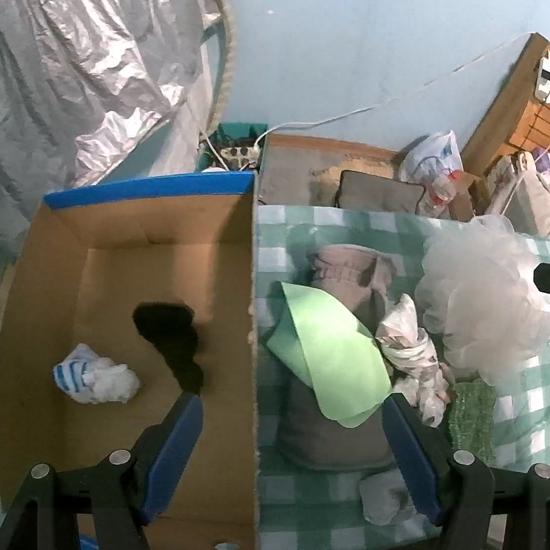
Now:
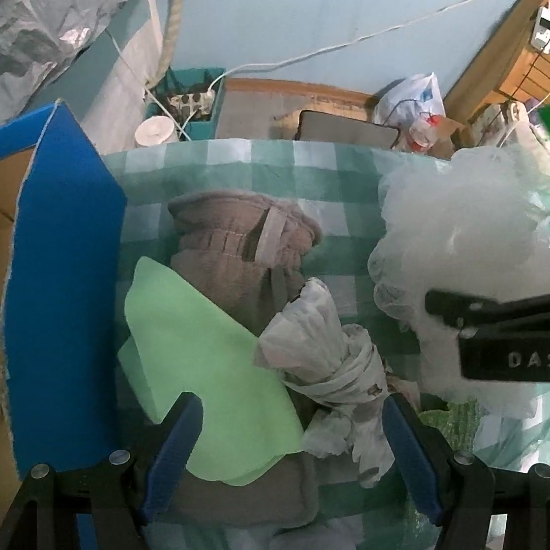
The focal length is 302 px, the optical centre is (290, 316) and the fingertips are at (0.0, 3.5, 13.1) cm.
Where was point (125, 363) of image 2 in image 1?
[277, 349]
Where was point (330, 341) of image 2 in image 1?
[414, 326]
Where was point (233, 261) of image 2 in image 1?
[354, 286]
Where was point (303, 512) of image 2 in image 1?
[388, 452]
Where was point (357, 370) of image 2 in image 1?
[424, 346]
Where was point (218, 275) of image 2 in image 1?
[347, 294]
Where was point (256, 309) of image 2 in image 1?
[367, 314]
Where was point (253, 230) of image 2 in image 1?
[366, 269]
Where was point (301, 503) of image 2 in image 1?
[387, 444]
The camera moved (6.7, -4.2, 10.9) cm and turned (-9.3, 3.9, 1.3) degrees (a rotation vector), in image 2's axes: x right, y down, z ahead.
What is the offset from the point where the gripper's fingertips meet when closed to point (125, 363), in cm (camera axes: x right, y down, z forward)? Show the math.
Same point in image 1: (277, 349)
Lens distortion: too large to triangulate
Depth ≈ 15.4 cm
Right of the camera ≈ -9.5 cm
Down from the camera ≈ 2.7 cm
From the fingertips = (right, down, depth) - fingertips = (-9.5, 2.7, 15.4) - (0.0, 3.5, 13.1) = (-9.5, -0.8, 2.3) cm
Would closing now pinch that exact spot? no
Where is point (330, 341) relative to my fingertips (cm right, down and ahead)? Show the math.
Same point in image 1: (414, 326)
Lens distortion: small
Corrected for the turn = (414, 326) rotated by (9.3, -3.9, -1.3) degrees = (391, 275)
Parallax in y = 275 - 341 = -66 px
Pixels from centre = 275 - 316 = -41 px
Depth = (focal length * move down - pixels from centre * move ahead) / parallax = (302 * (-4.2) - (-41) * 10.9) / (-66) = (-1268.4 - (-446.9)) / (-66) = -821.5 / (-66) = 12.4 cm
Right of the camera = (x - centre x) * depth / focal length = (330 - 290) * 12.4 / 302 = 1.6 cm
Down from the camera = (y - centre y) * depth / focal length = (341 - 316) * 12.4 / 302 = 1.0 cm
From the fingertips = (right, down, depth) - fingertips = (1.6, 1.0, 12.4) - (0.0, 3.5, 13.1) = (1.6, -2.5, -0.7) cm
Would closing now pinch that exact spot? no
